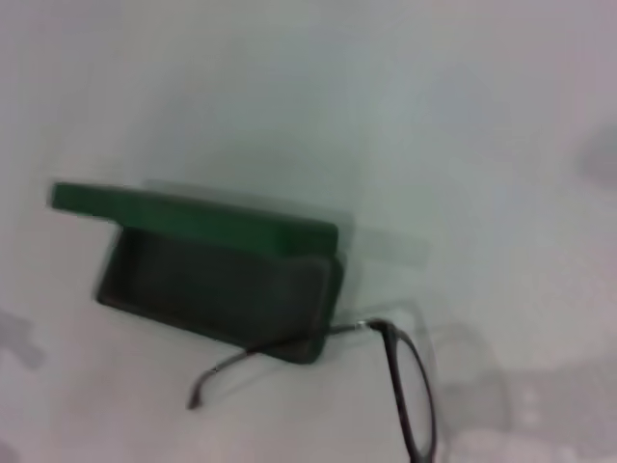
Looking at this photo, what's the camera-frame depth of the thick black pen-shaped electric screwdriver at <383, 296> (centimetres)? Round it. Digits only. Thick black pen-shaped electric screwdriver not visible.
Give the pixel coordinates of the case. <212, 260>
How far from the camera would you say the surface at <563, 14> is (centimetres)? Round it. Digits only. 33
